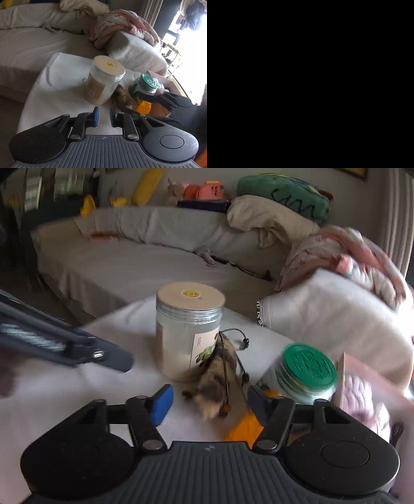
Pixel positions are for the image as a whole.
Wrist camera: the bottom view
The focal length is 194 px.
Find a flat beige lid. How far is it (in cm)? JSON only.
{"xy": [189, 299], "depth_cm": 19.1}
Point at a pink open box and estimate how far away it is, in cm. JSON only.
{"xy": [372, 374], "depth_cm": 20.1}
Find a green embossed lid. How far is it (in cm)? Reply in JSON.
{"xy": [307, 370], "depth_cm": 16.5}
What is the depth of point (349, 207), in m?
0.62
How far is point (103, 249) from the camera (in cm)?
94.0
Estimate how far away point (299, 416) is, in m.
0.08
